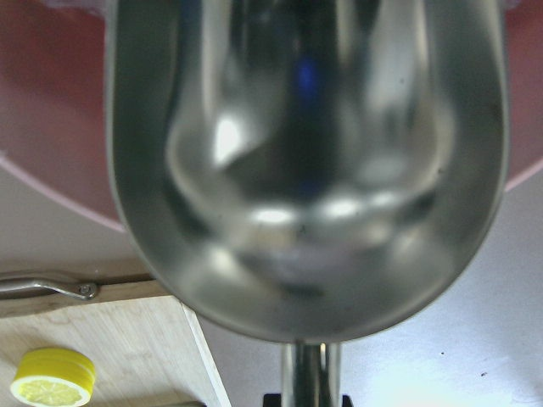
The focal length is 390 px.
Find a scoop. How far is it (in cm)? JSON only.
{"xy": [308, 150], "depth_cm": 11.2}
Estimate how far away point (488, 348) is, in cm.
37.7
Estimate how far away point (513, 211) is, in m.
0.264
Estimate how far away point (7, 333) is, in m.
0.290
